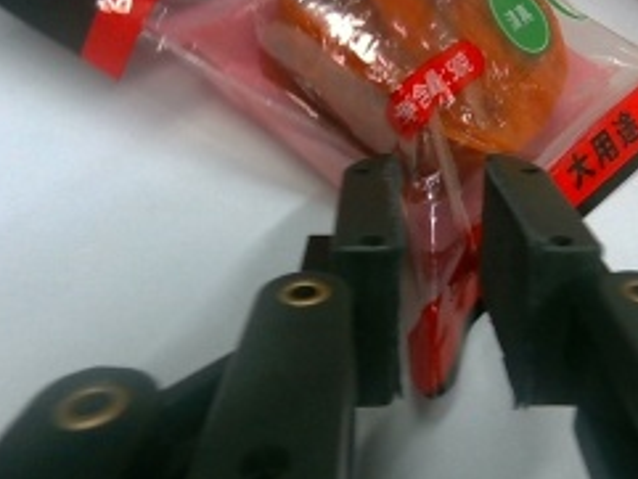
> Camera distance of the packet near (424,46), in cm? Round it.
approx. 10 cm
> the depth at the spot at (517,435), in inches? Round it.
approx. 4 in
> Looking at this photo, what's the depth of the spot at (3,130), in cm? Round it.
approx. 12 cm
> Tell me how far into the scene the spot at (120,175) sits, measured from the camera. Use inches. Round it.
approx. 4 in
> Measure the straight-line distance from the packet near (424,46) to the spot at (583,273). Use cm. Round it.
approx. 5 cm
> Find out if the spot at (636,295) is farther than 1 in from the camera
yes
